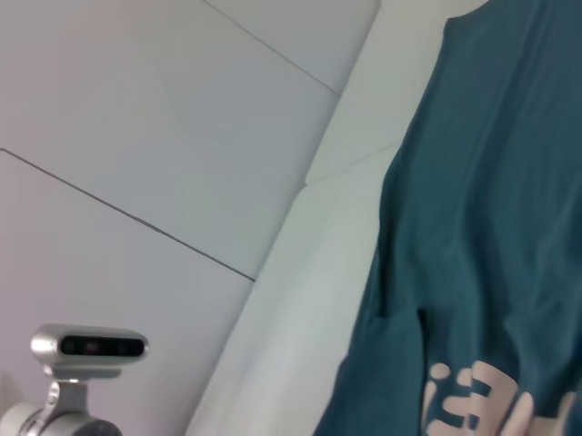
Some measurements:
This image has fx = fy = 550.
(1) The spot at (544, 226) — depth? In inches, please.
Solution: Around 15 in.
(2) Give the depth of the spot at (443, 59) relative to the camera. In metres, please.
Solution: Around 0.66 m.
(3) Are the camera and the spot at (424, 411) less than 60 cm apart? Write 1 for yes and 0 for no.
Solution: 1
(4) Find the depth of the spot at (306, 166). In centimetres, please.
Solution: Around 101 cm.
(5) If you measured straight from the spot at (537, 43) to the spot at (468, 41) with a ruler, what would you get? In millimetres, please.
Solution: Around 131 mm.
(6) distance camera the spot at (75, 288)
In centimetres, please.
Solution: Around 84 cm.
